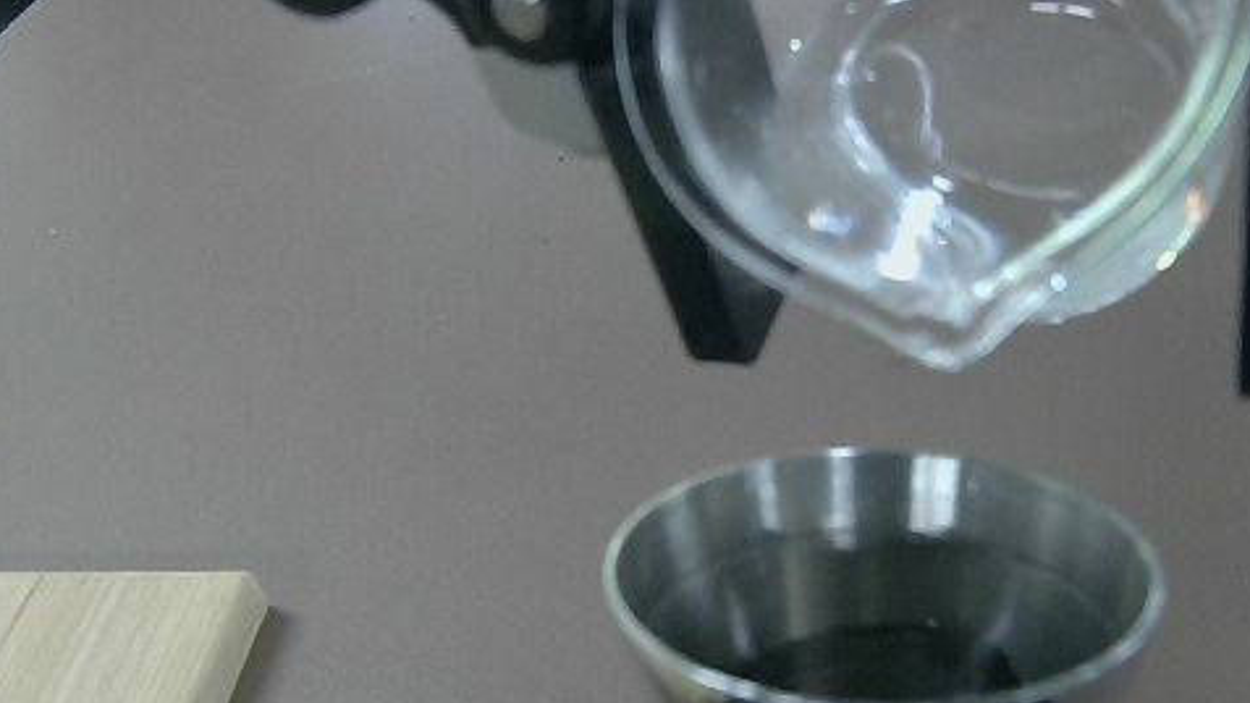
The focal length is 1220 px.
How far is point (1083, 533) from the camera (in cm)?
11.0
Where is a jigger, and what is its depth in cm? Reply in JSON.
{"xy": [884, 643], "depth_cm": 12.1}
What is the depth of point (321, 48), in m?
0.618
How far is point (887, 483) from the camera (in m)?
0.122
